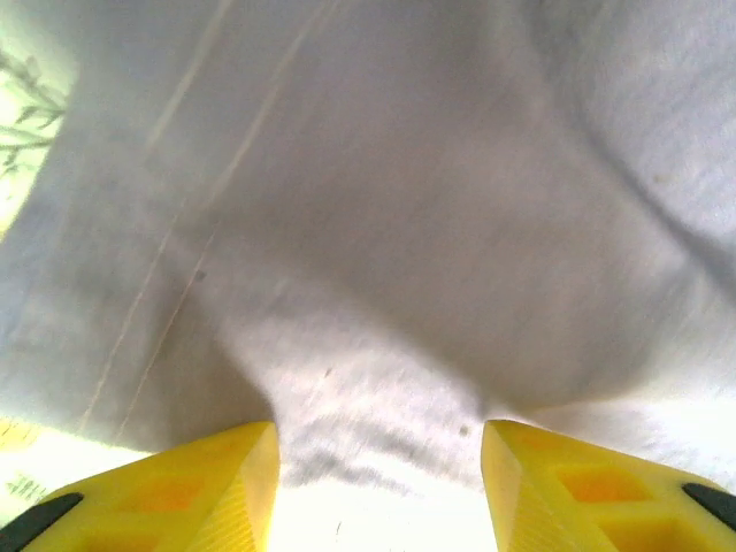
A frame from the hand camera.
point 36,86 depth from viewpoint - 6.4 centimetres
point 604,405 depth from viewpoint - 10.6 centimetres
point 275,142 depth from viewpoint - 7.0 centimetres
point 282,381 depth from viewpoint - 9.6 centimetres
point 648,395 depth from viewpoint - 10.5 centimetres
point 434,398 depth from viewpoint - 10.1 centimetres
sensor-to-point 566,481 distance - 7.0 centimetres
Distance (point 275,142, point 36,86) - 3.4 centimetres
